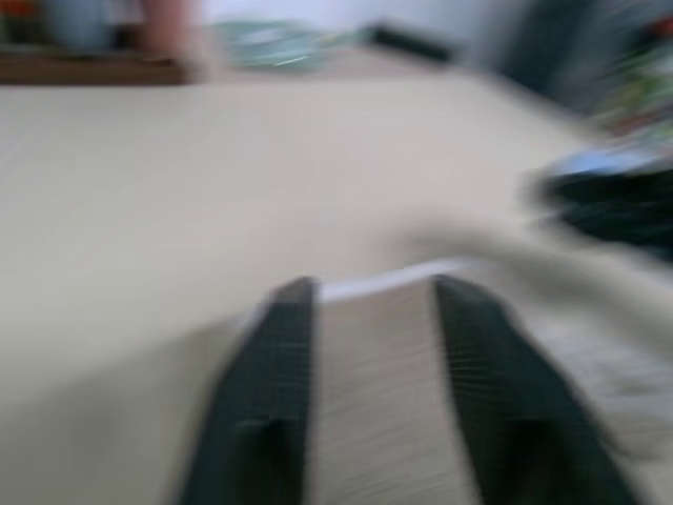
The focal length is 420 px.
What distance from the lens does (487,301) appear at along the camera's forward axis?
0.276ft

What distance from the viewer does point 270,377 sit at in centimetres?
6.7

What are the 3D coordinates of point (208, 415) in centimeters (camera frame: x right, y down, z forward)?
(-2.0, 2.6, 6.6)

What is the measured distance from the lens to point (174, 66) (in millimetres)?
397

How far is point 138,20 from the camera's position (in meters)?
0.376

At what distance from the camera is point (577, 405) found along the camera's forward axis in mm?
66

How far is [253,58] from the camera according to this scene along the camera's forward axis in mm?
492

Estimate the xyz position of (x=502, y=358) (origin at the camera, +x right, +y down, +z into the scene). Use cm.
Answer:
(2.8, 1.8, 7.1)

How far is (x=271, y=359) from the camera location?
7.0cm

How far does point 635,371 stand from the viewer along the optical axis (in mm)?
258

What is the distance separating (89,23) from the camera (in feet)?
1.125
